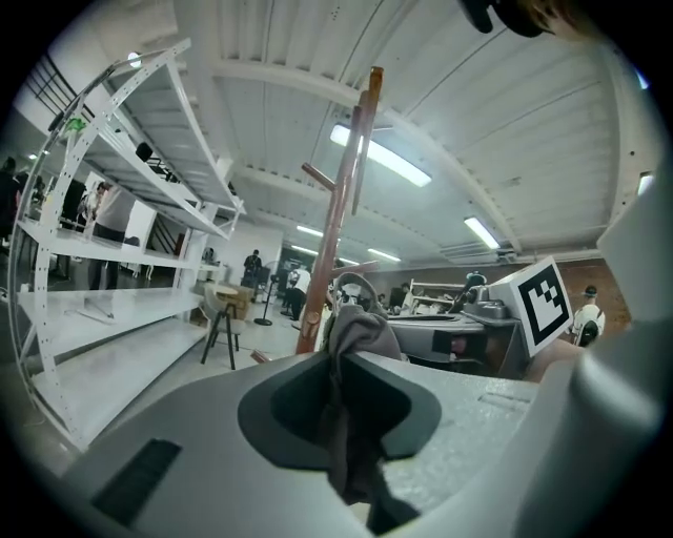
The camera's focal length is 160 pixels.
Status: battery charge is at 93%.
distance from the tall reddish-brown wooden coat rack near (334, 231) to the surface at (387, 225)? Use meters.

3.57 metres

Does the surface at (244, 357) appear deeper in the image than the surface at (468, 210)?

no

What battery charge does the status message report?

The reported battery charge is 93%.

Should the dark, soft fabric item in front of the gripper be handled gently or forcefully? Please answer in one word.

Gently

Which one is farther, camera-wise: the tall reddish-brown wooden coat rack near (334, 231) or the surface at (293, 219)?

the surface at (293, 219)

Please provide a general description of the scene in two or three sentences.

The photo shows a wide fisheye view of a large indoor workspace with a pale ceiling and bright strip lights. A reddish-brown wooden stand with pegs rises near the centre, with white metal shelving on the left and a black-and-white square marker on the right. Several people are visible in the background, and parts of the gripper fill the foreground.

